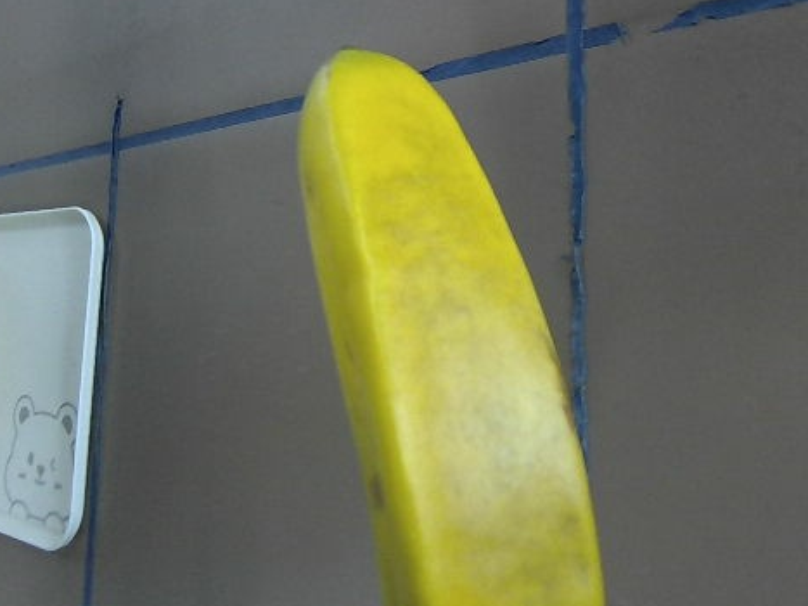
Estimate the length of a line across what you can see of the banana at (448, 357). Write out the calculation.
Actual size ≈ 3.7 cm
Endpoints: (342, 380), (550, 337)
Apparent size = √((550 − 342)² + (380 − 337)²) = 212 px
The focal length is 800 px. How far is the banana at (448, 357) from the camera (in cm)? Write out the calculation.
Depth = focal length × actual size / apparent size = 800 × 3.7 / 212 = 14.0 cm
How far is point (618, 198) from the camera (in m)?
0.380
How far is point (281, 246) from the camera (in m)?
0.514
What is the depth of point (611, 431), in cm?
36.9
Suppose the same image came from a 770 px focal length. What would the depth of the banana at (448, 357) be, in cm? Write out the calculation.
Depth = focal length × actual size / apparent size = 770 × 3.7 / 212 = 13.4 cm
